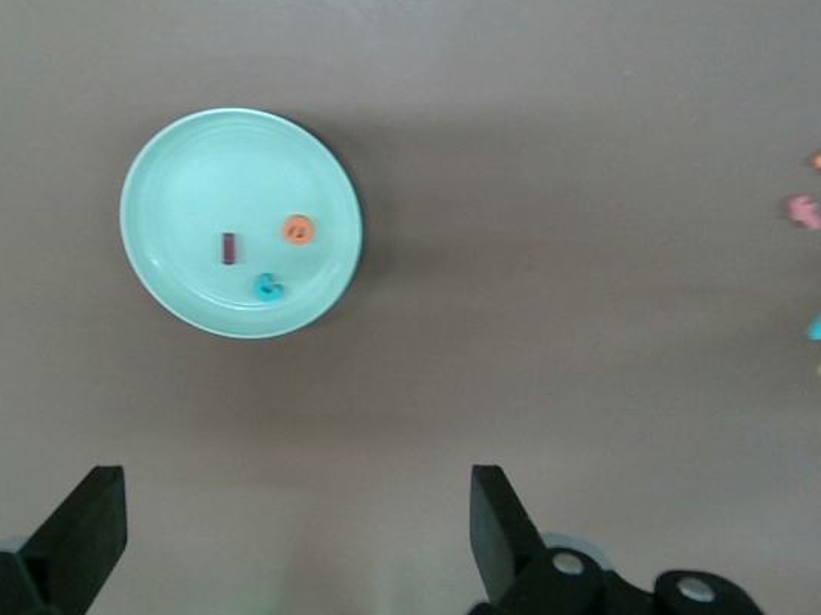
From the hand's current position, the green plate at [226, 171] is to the left.
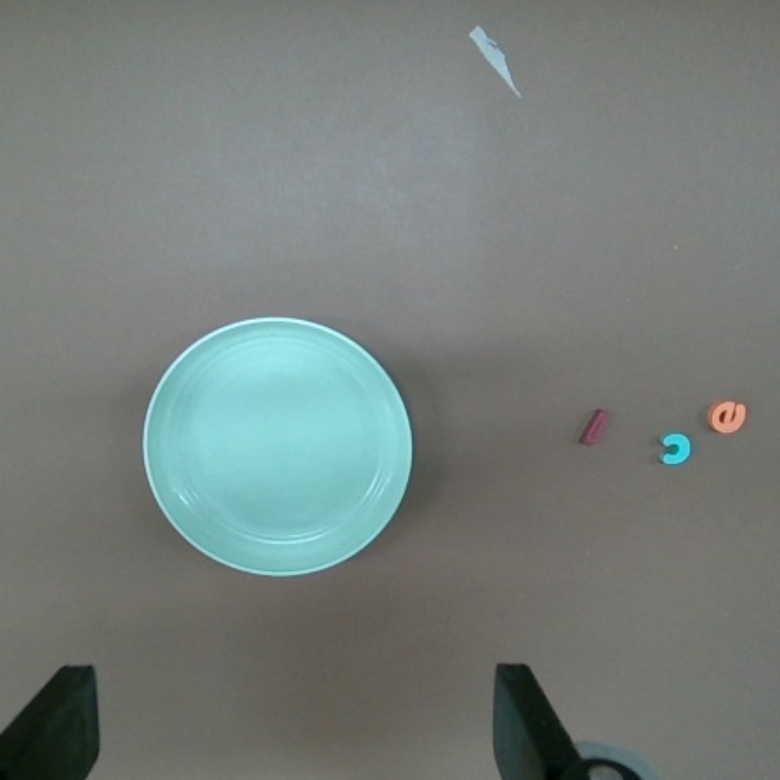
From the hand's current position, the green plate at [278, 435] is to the left.
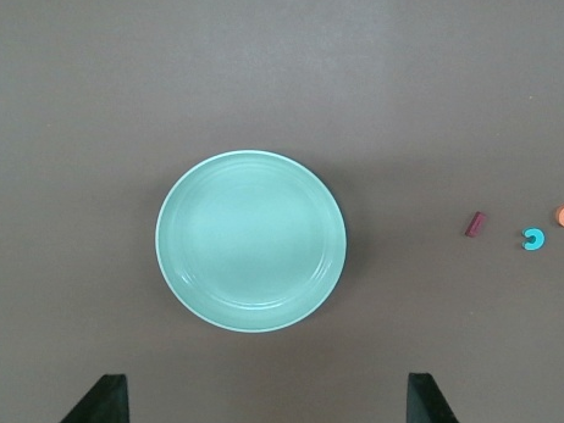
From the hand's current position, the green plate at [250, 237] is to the left.
